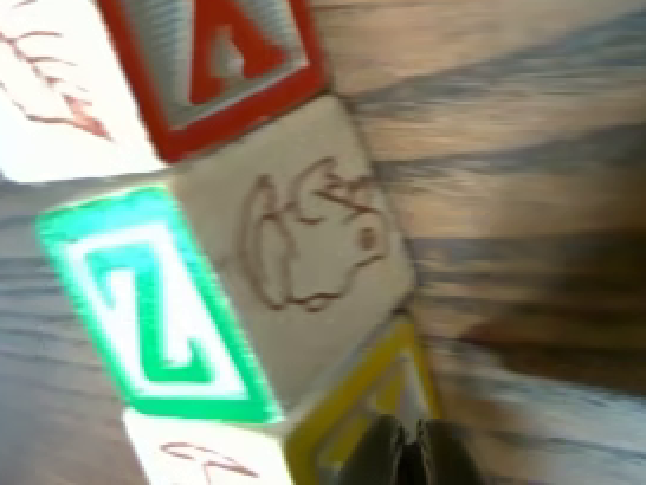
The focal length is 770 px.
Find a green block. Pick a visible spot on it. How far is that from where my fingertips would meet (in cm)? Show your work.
Where the fingertips would meet: at (405, 460), depth: about 9.5 cm
Green block: at (121, 249), depth: about 8.7 cm
Ahead = object depth - fingertip depth = 8.7 - 9.5 = -0.8 cm
Right of the fingertips: about -3.2 cm
Down from the fingertips: about -2.7 cm
Distance = sqrt(ahead^2 + right^2 + down^2) = sqrt((-0.8)^2 + (-3.2)^2 + (-2.7)^2) = 4.3 cm
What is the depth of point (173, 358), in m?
0.09
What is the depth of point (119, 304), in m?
0.09
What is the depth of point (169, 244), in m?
0.08
